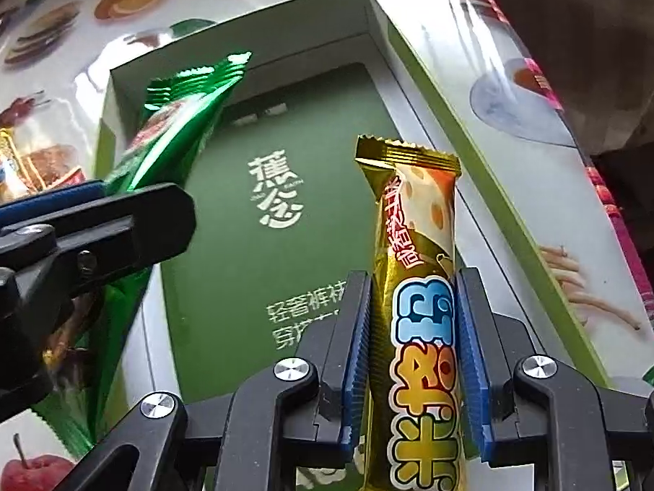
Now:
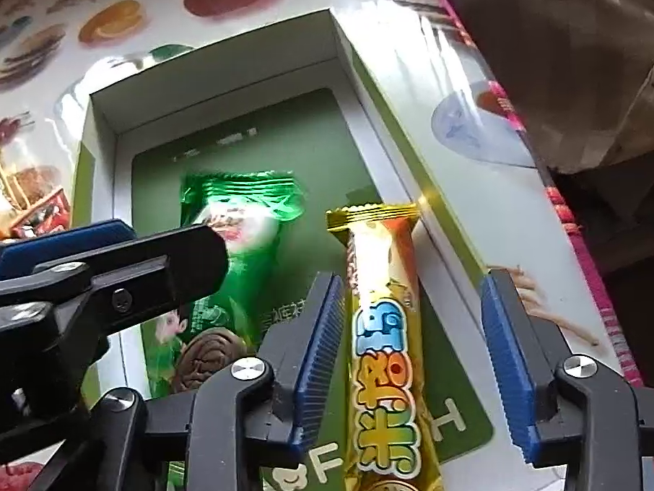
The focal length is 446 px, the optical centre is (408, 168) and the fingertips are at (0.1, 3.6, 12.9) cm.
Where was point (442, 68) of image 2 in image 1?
[473, 45]
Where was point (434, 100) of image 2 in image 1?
[468, 76]
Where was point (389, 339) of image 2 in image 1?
[440, 329]
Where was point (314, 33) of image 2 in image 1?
[344, 7]
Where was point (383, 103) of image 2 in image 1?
[424, 77]
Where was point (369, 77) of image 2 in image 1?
[409, 51]
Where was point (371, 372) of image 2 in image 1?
[417, 369]
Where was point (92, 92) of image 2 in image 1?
[112, 68]
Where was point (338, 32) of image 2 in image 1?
[371, 5]
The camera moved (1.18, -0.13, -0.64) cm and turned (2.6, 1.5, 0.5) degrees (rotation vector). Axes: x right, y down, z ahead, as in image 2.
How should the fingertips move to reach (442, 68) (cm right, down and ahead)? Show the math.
In image 1: (473, 45)
Lens distortion: too large to triangulate
Estimated depth ≈ 24.8 cm
Right of the camera = (x − centre x) × depth ÷ focal length = (442 − 408) × 24.8 ÷ 446 = 1.9 cm
Down from the camera = (y − centre y) × depth ÷ focal length = (68 − 168) × 24.8 ÷ 446 = -5.6 cm
From the fingertips = (right, down, depth) − fingertips = (1.9, -5.6, 24.8) − (0.1, 3.6, 12.9) = (1.8, -9.2, 11.9) cm
Would closing now pinch that exact spot? no
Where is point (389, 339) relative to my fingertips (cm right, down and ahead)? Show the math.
In image 1: (440, 329)
Lens distortion: small
Without the rotation = (440, 329) rotated by (-2.6, -1.5, -0.5) degrees = (430, 352)
Parallax in x = 430 − 389 = 41 px
Pixels from centre = 430 − 408 = 22 px
Depth = (focal length × move right − pixels from centre × move ahead) ÷ parallax = (446 × 1.18 − 22 × (-0.64)) ÷ 41 = (526.28 − (-14.08)) ÷ 41 = 540.36 ÷ 41 = 13.2 cm
Right of the camera ≈ -0.6 cm
Down from the camera ≈ 5.4 cm
From the fingertips = (right, down, depth) − fingertips = (-0.6, 5.4, 13.2) − (0.1, 3.6, 12.9) = (-0.7, 1.8, 0.3) cm
Would closing now pinch that exact spot? maybe
